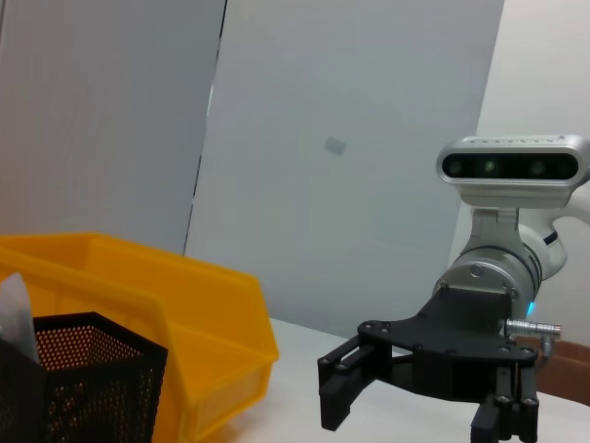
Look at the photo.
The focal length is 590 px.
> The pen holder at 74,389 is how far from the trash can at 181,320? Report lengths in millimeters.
245 mm.
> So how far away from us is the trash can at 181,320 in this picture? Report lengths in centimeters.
52.2 cm.
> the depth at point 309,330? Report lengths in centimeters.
81.1 cm.
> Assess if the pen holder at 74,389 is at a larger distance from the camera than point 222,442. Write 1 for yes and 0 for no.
0
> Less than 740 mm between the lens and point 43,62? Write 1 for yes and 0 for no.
1
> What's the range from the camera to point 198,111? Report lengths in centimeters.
87.0 cm.
